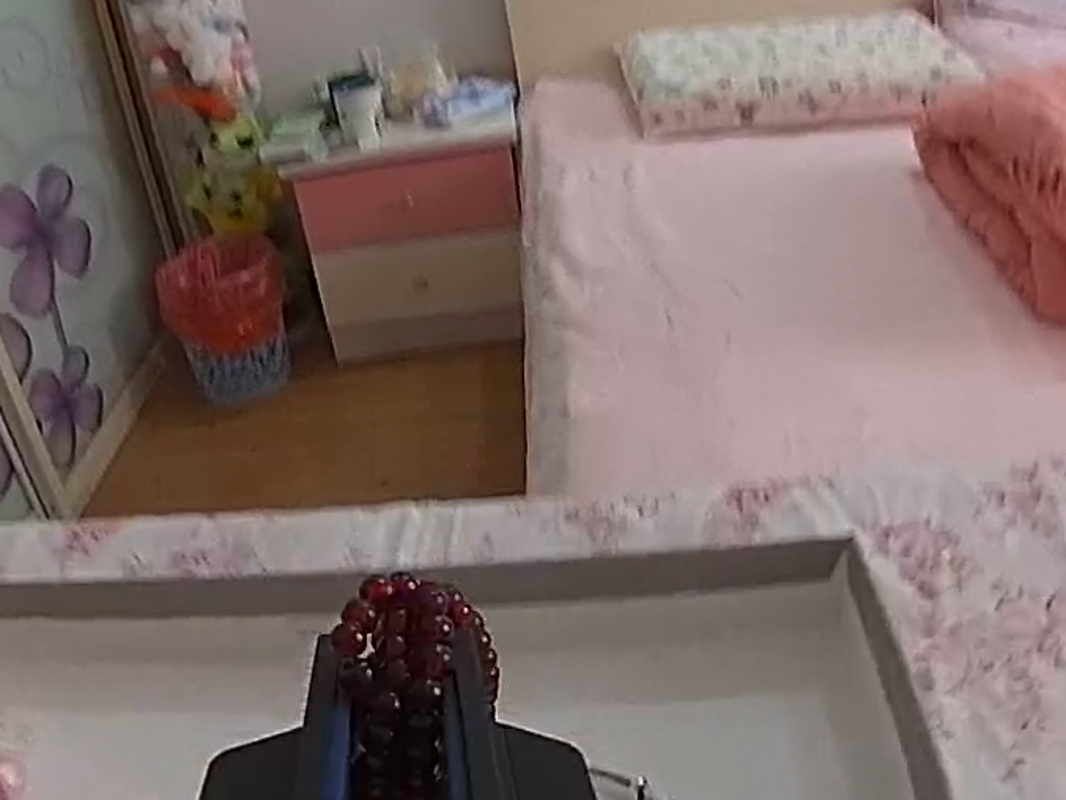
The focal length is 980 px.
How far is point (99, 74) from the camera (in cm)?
201.1
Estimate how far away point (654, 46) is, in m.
1.737
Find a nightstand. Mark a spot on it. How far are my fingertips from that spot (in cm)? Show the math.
Where the fingertips would meet: pixel (402, 686), depth ≈ 12.9 cm
Nightstand: pixel (410, 222), depth ≈ 188.2 cm
Ahead = object depth − fingertip depth = 188.2 − 12.9 = 175.3 cm
Right of the fingertips ≈ 2.9 cm
Down from the fingertips ≈ -41.9 cm
Distance = √(ahead² + right² + down²) = √(175.3² + 2.9² + (-41.9)²) = 180.3 cm
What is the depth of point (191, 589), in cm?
28.9
